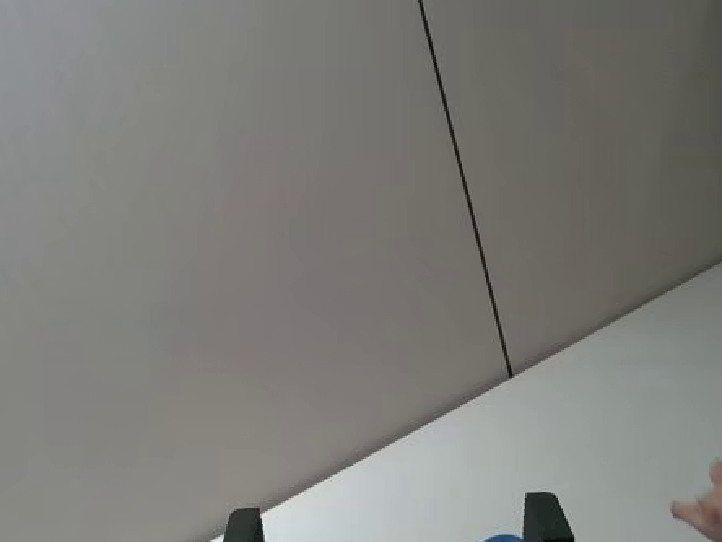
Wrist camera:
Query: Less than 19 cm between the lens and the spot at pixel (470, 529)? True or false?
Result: False
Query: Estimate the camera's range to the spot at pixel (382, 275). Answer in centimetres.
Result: Approx. 57.2 cm
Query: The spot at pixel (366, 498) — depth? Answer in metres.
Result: Approx. 0.511 m
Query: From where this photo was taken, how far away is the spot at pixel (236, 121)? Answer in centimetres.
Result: Approx. 50.1 cm
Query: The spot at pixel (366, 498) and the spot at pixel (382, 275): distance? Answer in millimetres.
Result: Approx. 191 mm
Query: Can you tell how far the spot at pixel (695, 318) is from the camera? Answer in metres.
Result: Approx. 0.658 m
